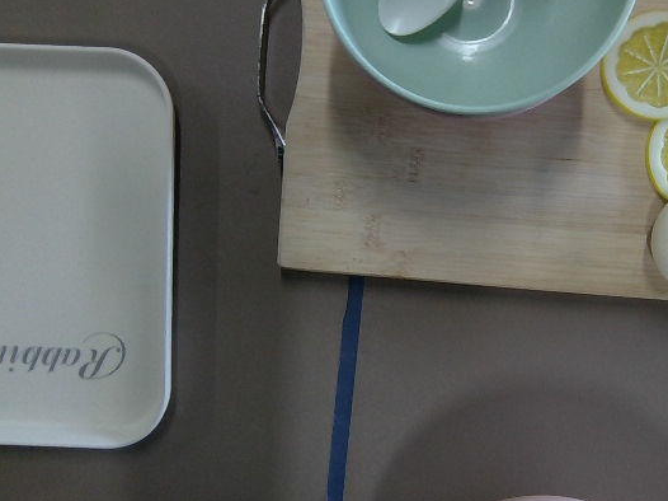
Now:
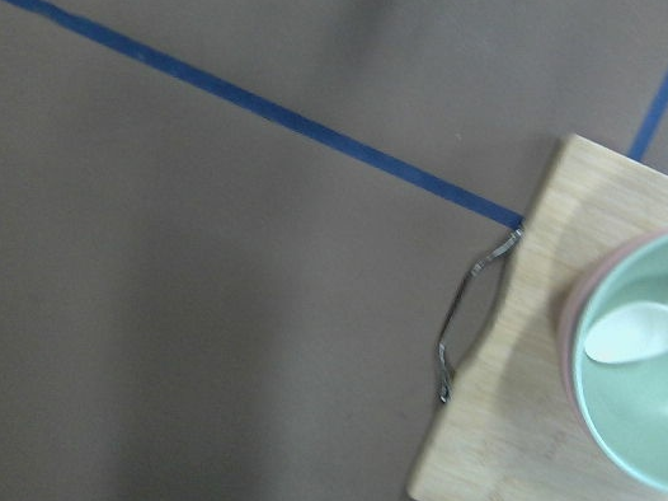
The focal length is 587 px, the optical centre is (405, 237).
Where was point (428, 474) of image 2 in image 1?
[290, 236]
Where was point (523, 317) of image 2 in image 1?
[329, 34]
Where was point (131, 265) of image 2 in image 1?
out of view
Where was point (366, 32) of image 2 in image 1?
out of view
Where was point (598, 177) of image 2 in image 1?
out of view
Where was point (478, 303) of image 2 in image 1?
[286, 44]
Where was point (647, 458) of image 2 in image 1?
[468, 101]
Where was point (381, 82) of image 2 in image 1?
out of view
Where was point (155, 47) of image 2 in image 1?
out of view
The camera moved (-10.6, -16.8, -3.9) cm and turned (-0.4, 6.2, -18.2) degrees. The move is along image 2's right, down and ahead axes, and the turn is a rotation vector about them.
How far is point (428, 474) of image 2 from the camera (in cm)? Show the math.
In image 1: (290, 236)
Lens distortion: small
Without the rotation = (290, 236) rotated by (0.4, -6.2, 18.2) degrees = (230, 185)
Shift in y = 185 - 474 = -289 px
Pixels from centre = 185 - 237 = -52 px
Depth = (focal length * move down - pixels from centre * move ahead) / shift = (587 * (-16.8) - (-52) * (-3.9)) / (-289) = (-9861.6 - 202.8) / (-289) = -10064.4 / (-289) = 34.8 cm
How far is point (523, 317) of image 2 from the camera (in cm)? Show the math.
In image 1: (329, 34)
Lens distortion: small
Without the rotation = (329, 34) rotated by (0.4, -6.2, 18.2) degrees = (334, 3)
Shift in y = 3 - 317 = -314 px
Pixels from centre = 3 - 237 = -234 px
Depth = (focal length * move down - pixels from centre * move ahead) / shift = (587 * (-16.8) - (-234) * (-3.9)) / (-314) = (-9861.6 - 912.6) / (-314) = -10774.2 / (-314) = 34.3 cm
